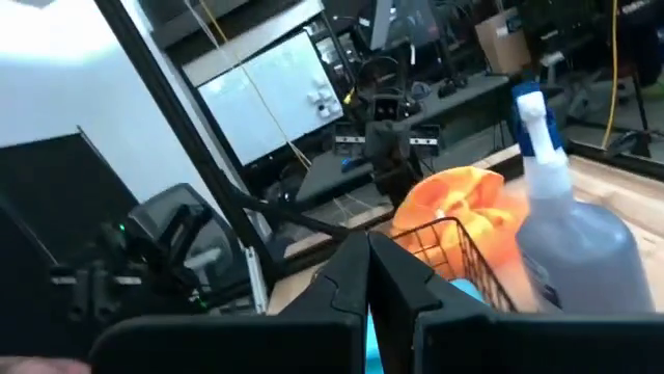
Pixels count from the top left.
Q: Estimate how far from the lens the point at (310, 111) is. Measure in centimeters. Format: JSON
A: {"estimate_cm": 344}
Q: I wonder if the point at (68, 125) is further away from the camera than the point at (312, 27). Format: JSON
A: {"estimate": false}
Q: Give the depth of the point at (263, 130) relative to the camera. Measure in centimeters. Format: JSON
A: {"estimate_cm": 346}
Q: From this vantage point, how far off is the point at (30, 293) (centimeters)? Format: JSON
A: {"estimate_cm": 154}
Q: Give an estimate of the distance between the point at (312, 27) and the point at (62, 115). Measure in centimeters. Format: JSON
A: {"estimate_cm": 224}
Q: Estimate how far from the lens the point at (558, 58) is. Measure in centimeters. Format: JSON
A: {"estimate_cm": 206}
